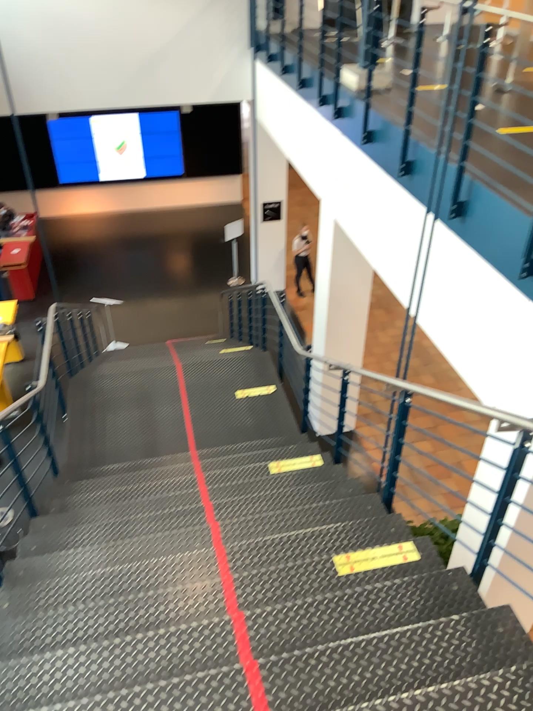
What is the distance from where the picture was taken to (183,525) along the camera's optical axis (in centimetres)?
350

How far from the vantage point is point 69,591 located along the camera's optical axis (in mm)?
2838

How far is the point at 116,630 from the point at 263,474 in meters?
1.91

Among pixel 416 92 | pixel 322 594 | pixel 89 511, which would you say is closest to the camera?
pixel 322 594

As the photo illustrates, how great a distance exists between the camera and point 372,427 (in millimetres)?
4070

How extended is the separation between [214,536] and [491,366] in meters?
2.36

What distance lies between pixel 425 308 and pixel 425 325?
0.45 feet

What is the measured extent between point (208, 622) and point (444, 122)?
7.57 ft

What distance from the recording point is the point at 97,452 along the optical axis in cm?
496

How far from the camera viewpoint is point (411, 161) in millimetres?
4664

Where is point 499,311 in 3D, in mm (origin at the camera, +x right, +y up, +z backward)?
(1519, 238, -3812)

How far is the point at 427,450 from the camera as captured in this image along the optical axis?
298 centimetres

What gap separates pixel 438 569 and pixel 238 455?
2.46m

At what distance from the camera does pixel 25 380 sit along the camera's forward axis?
3.84 metres

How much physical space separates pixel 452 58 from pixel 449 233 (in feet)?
6.19

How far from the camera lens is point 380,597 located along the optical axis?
8.09ft

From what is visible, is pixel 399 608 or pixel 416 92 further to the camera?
pixel 416 92

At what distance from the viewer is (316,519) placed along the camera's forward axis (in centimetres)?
337

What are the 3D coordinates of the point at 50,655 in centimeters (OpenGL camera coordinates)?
(-85, -122, -233)

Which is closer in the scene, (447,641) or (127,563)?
(447,641)

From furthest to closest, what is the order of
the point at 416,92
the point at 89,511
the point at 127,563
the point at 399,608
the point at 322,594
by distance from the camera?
1. the point at 416,92
2. the point at 89,511
3. the point at 127,563
4. the point at 322,594
5. the point at 399,608

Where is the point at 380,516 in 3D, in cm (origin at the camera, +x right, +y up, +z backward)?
(65, -95, -330)

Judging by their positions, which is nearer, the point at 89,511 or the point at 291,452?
the point at 89,511
